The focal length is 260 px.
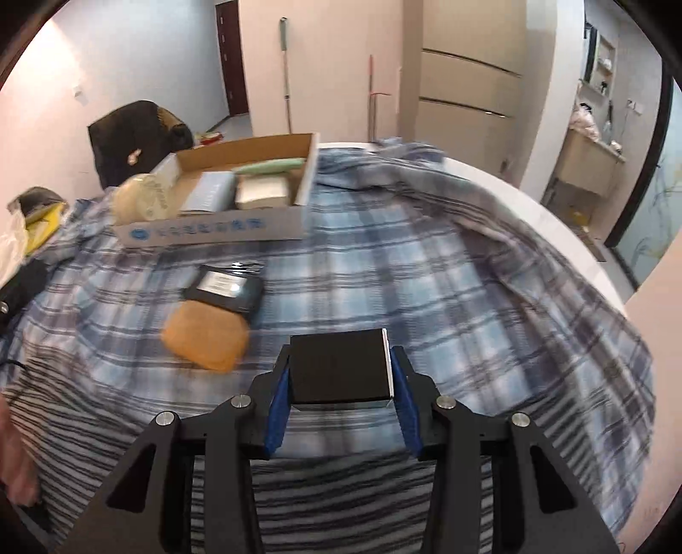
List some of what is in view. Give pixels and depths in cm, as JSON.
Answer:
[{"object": "white label", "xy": [224, 288], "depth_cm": 18.1}, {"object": "grey-blue book", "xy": [209, 192], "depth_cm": 24.1}, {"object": "shallow cardboard box", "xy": [213, 233], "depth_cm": 22.9}, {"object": "small black box", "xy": [341, 369], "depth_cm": 9.7}, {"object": "white box", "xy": [262, 192], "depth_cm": 22.9}, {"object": "round white table", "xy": [533, 205], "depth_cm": 30.6}]

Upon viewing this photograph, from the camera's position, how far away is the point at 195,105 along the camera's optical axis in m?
2.365

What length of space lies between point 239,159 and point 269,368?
1.048ft

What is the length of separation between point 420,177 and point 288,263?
0.519 ft

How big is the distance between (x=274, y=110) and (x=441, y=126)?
994mm

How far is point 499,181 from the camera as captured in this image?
342mm

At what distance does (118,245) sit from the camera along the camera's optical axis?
0.823ft

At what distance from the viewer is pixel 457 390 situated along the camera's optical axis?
148 mm

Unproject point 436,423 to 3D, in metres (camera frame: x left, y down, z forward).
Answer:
(-0.029, 0.042, 0.068)

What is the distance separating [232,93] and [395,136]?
3316 millimetres

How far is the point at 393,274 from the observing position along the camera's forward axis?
21.2cm

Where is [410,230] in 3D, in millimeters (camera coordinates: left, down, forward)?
(-70, -53, 249)

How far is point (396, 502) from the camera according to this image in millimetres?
88

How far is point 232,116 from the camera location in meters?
3.353

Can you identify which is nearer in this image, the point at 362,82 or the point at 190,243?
the point at 190,243

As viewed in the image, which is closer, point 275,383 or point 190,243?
point 275,383

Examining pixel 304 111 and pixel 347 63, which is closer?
pixel 347 63

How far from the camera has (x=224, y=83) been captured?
114.28 inches
